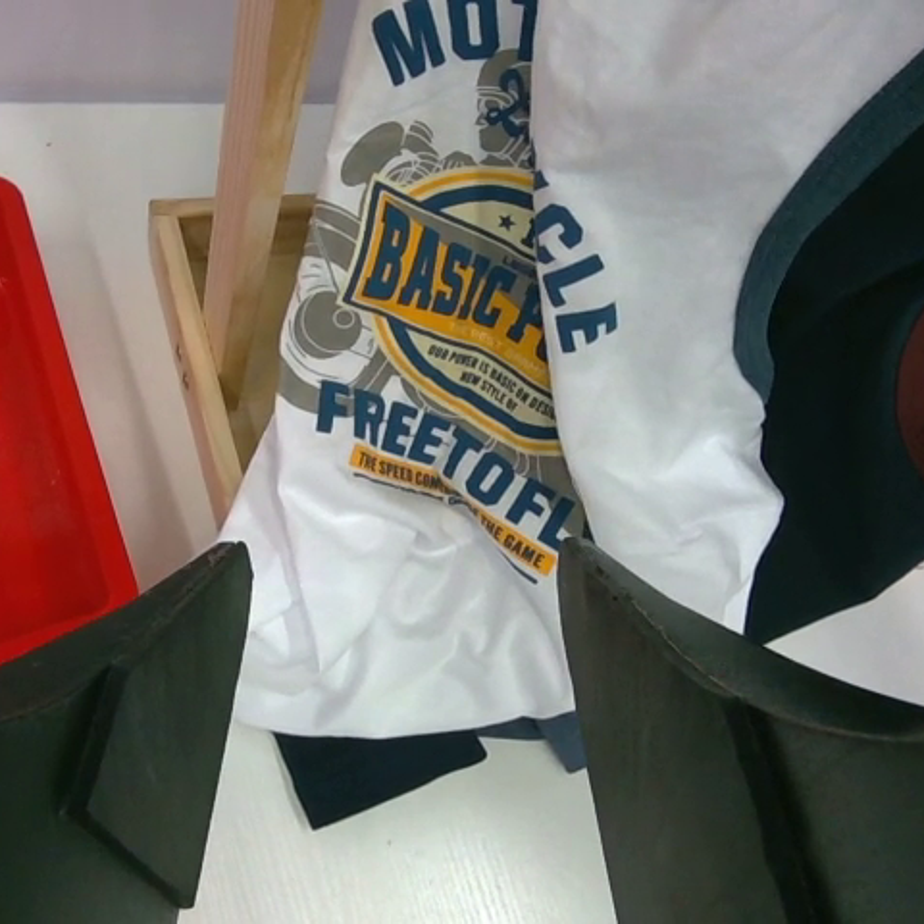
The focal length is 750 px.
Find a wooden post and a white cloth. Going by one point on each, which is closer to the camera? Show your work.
Wooden post: at (278, 29), depth ≈ 26.3 cm
White cloth: at (407, 505), depth ≈ 38.6 cm
Compare the depths: 26.3 < 38.6
Closer: wooden post
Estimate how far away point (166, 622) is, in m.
0.100
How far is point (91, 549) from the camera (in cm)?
41.2
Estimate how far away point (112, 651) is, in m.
0.090
